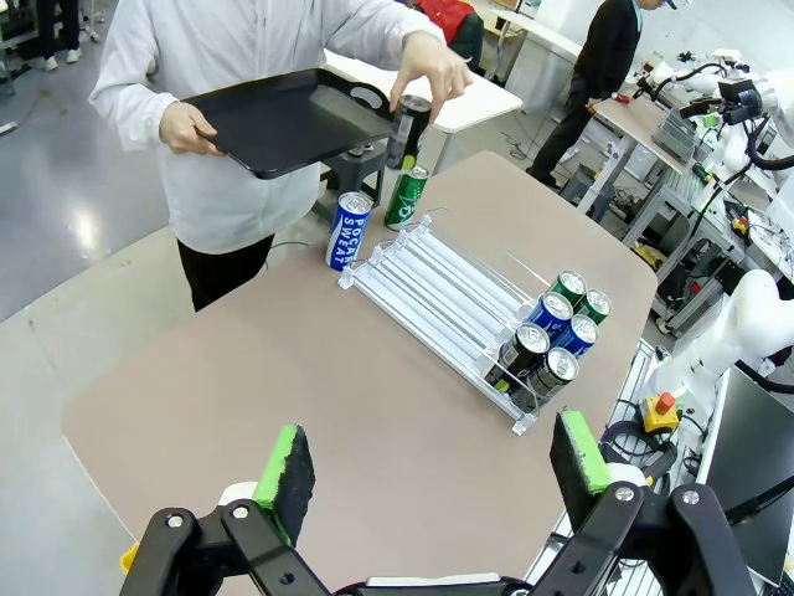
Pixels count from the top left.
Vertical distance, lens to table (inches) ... 22
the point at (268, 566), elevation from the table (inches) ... 18
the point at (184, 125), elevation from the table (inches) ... 8
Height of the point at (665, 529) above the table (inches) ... 19
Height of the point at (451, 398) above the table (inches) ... 0
